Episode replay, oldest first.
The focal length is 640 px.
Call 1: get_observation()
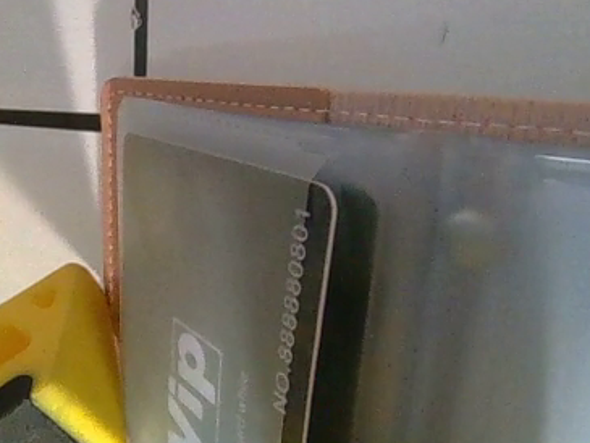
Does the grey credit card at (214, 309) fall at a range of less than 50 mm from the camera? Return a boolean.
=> false
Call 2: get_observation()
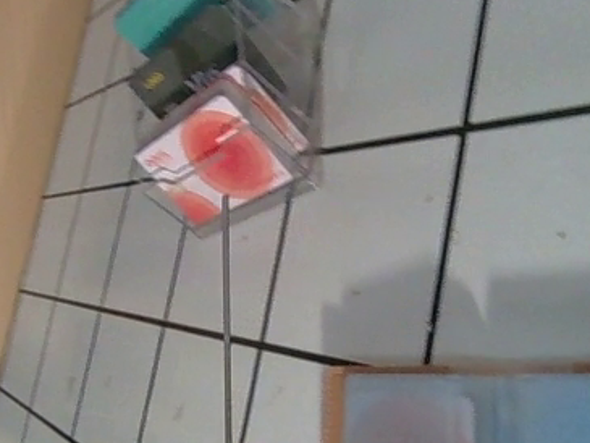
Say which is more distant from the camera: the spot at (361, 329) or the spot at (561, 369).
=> spot at (361, 329)
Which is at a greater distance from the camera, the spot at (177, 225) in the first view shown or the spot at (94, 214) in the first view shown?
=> spot at (94, 214) in the first view shown
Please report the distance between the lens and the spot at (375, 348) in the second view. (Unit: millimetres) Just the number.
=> 266
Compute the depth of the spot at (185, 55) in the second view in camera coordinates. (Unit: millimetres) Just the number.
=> 341
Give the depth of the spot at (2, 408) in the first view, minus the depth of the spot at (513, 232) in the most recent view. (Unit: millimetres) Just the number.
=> -142
